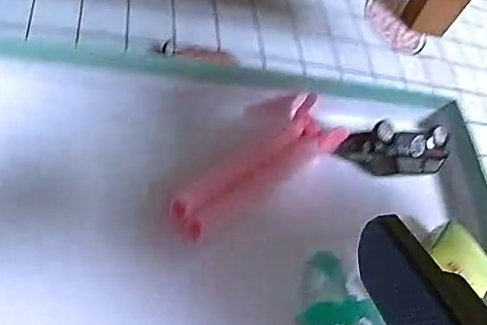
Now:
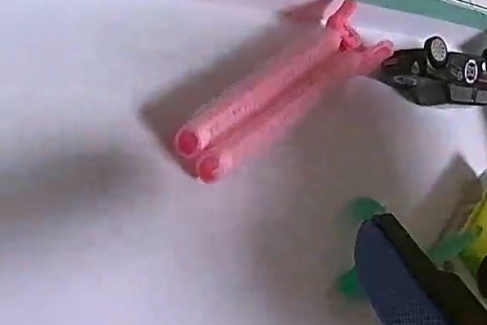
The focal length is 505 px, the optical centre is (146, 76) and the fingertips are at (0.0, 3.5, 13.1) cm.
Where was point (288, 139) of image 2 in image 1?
[260, 208]
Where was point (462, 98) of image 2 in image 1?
[411, 168]
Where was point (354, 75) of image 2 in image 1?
[316, 155]
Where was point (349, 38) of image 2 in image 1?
[310, 126]
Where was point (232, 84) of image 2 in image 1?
[214, 165]
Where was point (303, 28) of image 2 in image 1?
[273, 119]
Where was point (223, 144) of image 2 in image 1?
[206, 211]
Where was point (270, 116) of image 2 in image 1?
[245, 189]
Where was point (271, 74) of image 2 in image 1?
[245, 156]
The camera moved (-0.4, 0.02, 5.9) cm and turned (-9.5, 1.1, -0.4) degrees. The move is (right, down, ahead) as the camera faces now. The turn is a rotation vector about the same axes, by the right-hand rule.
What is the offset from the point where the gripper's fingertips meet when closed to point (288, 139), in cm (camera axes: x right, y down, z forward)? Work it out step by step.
In image 1: (260, 208)
Lens distortion: small
Corrected for the turn = (260, 208) rotated by (9.5, -1.1, 0.4) degrees = (246, 122)
Parallax in x = 246 - 288 = -42 px
Pixels from centre = 246 - 146 = 100 px
Depth = (focal length * move right - pixels from centre * move ahead) / parallax = (505 * (-0.4) - 100 * 5.9) / (-42) = (-202 - 590) / (-42) = -792 / (-42) = 18.9 cm
Right of the camera ~ 5.5 cm
Down from the camera ~ 2.4 cm
Offset = (right, down, depth) - fingertips = (5.5, 2.4, 18.9) - (0.0, 3.5, 13.1) = (5.5, -1.1, 5.8) cm
Between the fingers? no
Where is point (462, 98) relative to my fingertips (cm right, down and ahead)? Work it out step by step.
In image 1: (411, 168)
Lens distortion: too large to triangulate
Depth by eye ~ 20.8 cm
Right of the camera ~ 15.2 cm
Down from the camera ~ 1.0 cm
Offset = (right, down, depth) - fingertips = (15.2, 1.0, 20.8) - (0.0, 3.5, 13.1) = (15.2, -2.5, 7.7) cm
Between the fingers? no
